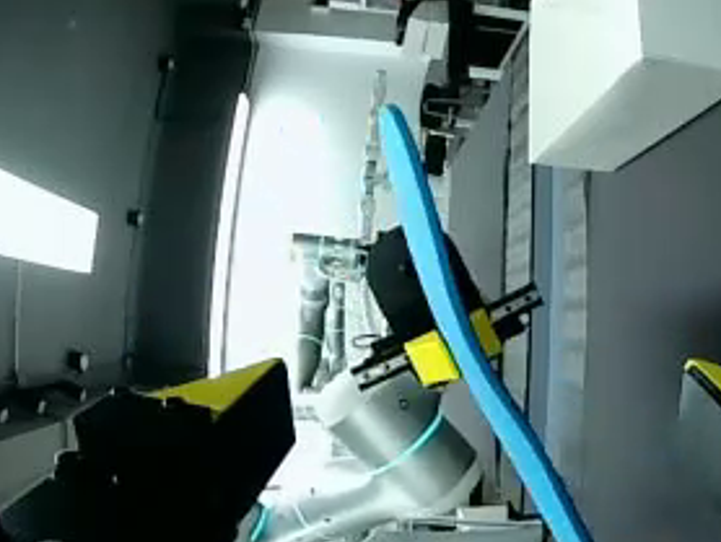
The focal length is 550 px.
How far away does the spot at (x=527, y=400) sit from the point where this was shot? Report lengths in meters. Estimated at 1.27 m.
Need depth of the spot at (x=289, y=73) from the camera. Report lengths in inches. Somewhere near 196 in.
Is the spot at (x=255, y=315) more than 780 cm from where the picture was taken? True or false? False.
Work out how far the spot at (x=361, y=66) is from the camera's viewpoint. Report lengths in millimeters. Looks like 4879 mm.
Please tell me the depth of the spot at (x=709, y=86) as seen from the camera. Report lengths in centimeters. Close to 46 cm.
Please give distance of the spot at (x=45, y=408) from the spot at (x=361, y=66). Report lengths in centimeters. Just about 396 cm.
